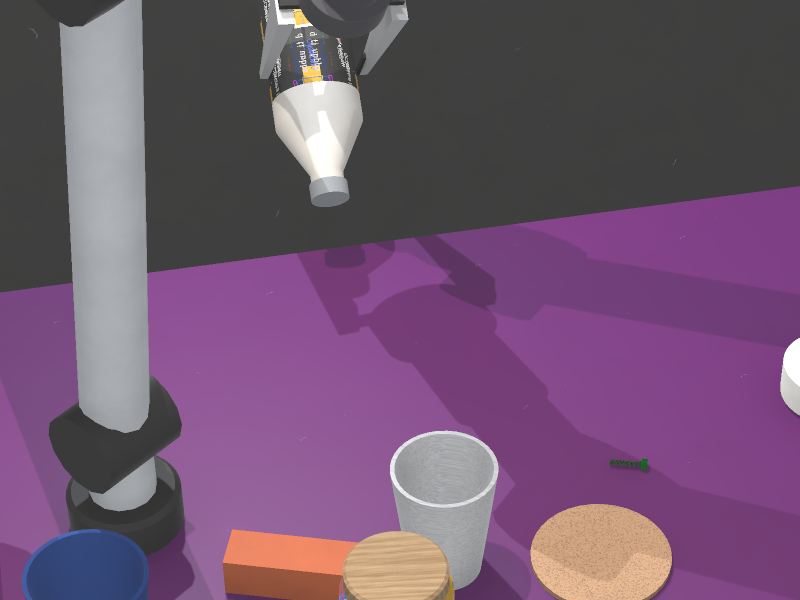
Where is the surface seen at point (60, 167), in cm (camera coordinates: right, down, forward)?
(-31.0, -12.1, 213.2)

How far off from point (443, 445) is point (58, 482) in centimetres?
29.4

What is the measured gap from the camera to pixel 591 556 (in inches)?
63.60

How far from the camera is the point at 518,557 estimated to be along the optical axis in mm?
1621

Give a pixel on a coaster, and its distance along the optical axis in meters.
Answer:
(600,554), 1.617 meters

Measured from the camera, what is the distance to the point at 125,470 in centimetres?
157.2

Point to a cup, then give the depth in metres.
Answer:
(447, 481), 1.605 metres

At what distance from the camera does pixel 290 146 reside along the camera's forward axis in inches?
71.76

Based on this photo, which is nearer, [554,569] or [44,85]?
[554,569]

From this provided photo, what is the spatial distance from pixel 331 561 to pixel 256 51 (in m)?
0.653

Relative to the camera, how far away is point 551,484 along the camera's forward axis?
1674mm

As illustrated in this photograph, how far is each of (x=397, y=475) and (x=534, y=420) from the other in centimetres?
18.8

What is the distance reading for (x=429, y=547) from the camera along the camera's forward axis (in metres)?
1.448

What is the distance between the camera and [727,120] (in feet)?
7.363

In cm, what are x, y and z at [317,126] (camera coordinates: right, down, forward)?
(-6.4, -13.4, 180.5)

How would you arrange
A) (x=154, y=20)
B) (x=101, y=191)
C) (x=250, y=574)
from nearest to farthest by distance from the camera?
(x=101, y=191) → (x=250, y=574) → (x=154, y=20)

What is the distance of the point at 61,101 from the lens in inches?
82.13

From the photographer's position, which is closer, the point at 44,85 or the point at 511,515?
the point at 511,515

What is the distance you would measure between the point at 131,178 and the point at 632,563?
456 millimetres
